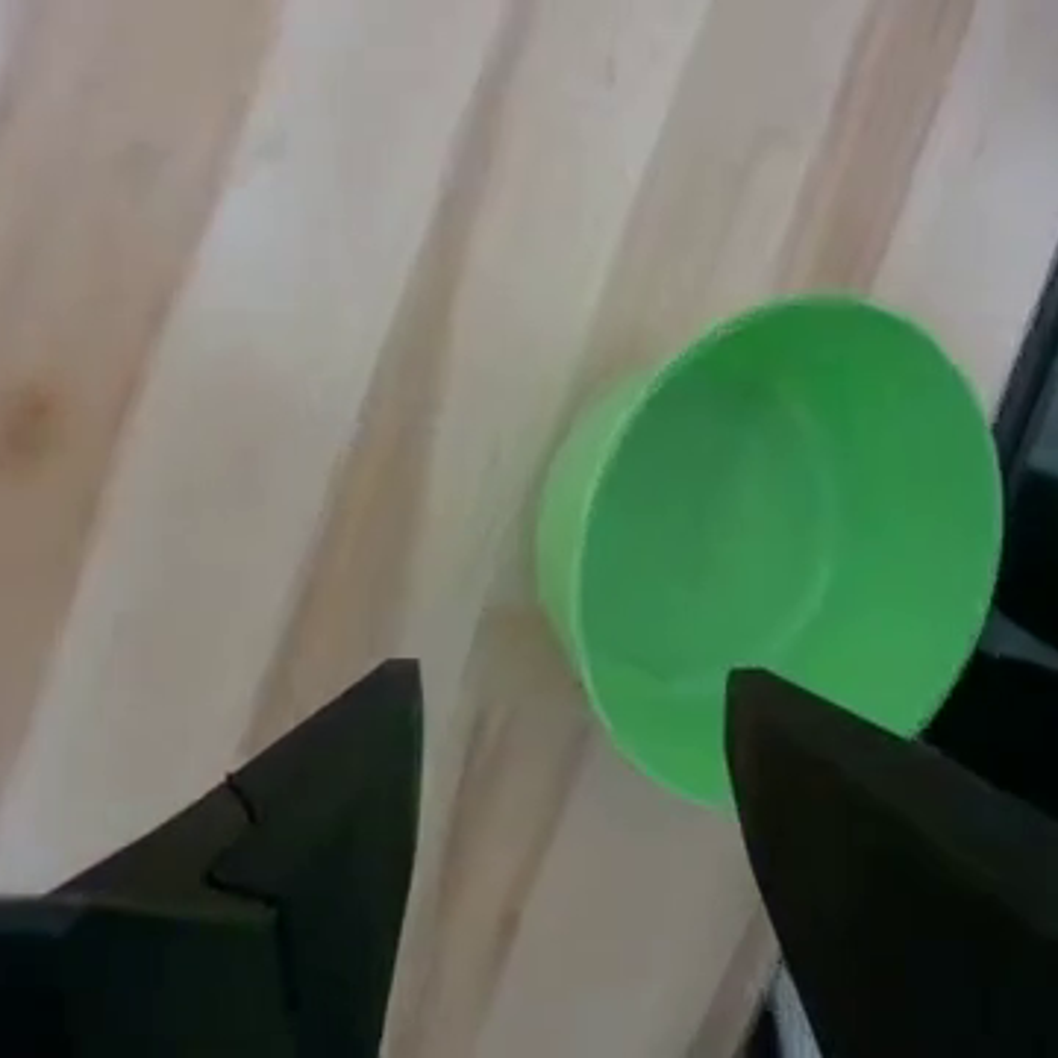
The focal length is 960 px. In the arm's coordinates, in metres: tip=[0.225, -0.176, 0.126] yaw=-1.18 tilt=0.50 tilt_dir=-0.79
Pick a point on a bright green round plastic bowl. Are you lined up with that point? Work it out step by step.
Bright green round plastic bowl: at (765, 539)
Going straight down, the gripper lands at: (291, 540)
Offset right in the picture ≈ 0.130 m
Offset up in the picture ≈ -0.008 m
Picture right, in the arm's axes = (cos(yaw), sin(yaw)) = (cos(-1.18), sin(-1.18)) = (0.381, -0.925)
Picture up, in the arm's axes = (-sin(yaw), cos(yaw)) = (0.925, 0.381)
Move = offset right × picture right + offset up × picture up = 0.130 × (0.381, -0.925) + (-0.008) × (0.925, 0.381) = (0.042, -0.123) m
Goal = tip + move = (0.225, -0.176) + (0.042, -0.123) = (0.267, -0.299) m
Distance to move = √(0.042² + (-0.123)²) = 0.130 m
Lined up (within 0.02 m)? 0.130 ≥ 0.02, so no
